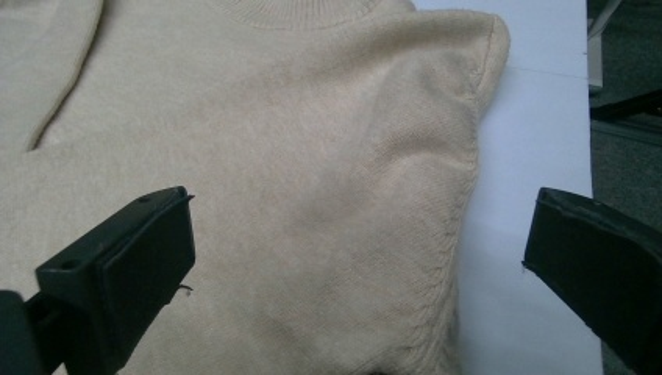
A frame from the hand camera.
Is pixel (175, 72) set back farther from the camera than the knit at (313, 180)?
yep
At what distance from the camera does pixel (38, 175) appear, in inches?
6.6
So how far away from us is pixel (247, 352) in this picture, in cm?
12.2
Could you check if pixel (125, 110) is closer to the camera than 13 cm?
nope
